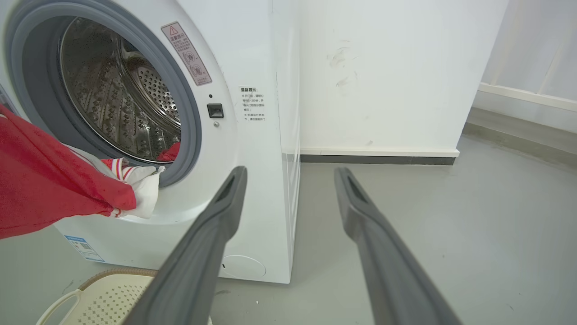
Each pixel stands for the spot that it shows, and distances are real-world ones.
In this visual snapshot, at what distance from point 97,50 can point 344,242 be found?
0.87 metres

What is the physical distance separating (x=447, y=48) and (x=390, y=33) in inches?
8.00

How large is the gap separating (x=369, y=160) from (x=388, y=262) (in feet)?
3.30

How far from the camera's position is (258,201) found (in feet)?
1.34

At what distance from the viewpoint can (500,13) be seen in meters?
0.66

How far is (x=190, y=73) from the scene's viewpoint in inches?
12.34

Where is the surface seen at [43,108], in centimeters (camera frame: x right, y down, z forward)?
(-45.7, -9.7, 39.6)

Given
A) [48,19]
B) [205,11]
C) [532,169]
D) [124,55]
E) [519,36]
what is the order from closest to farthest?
[205,11] → [48,19] → [124,55] → [532,169] → [519,36]

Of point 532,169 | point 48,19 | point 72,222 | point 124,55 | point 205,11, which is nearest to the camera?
point 205,11

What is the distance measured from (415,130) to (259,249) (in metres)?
0.79

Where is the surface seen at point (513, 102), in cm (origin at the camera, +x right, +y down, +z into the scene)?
(127.0, -32.1, 119.2)

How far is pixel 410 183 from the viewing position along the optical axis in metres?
0.90

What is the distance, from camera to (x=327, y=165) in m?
1.04

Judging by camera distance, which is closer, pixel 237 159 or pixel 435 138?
pixel 237 159

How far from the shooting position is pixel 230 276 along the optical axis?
58.1cm

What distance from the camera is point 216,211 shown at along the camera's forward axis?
0.08 metres

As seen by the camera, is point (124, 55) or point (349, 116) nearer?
point (124, 55)

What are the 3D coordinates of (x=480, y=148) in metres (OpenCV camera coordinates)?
(0.960, -0.056, 1.076)

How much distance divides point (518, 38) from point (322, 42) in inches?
43.82

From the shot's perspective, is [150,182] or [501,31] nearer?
[150,182]

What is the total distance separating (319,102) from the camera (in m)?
0.90

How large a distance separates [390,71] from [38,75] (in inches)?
37.25

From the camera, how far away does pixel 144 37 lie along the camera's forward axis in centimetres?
29.2
